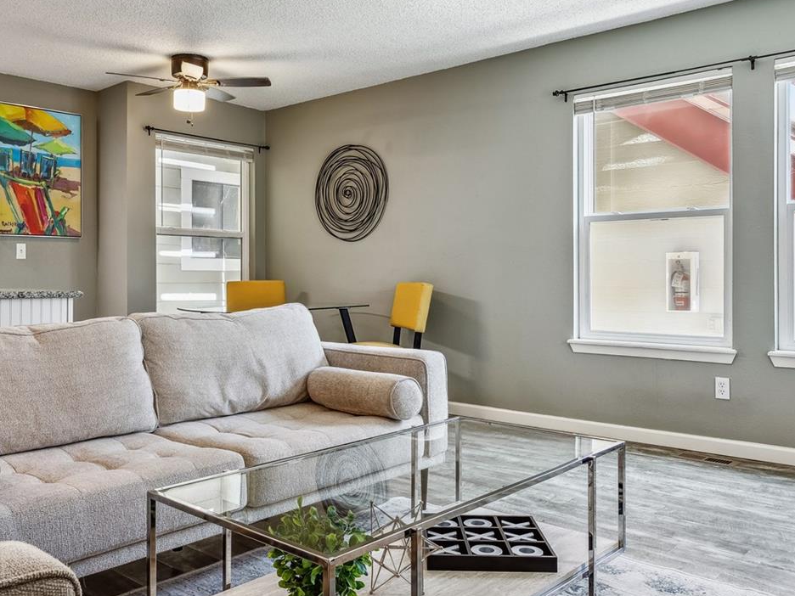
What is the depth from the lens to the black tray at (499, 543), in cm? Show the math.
Edge pixels: (426, 557), (557, 559)
Real span across the line of sight ~ 34.3 cm
Span in the image = sqrt((557 - 426)**2 + (559 - 557)**2) = 131 px
Focal length ~ 730 px
Depth = focal length * real span / span in the image = 730 * 34.3 / 131 = 191.1 cm
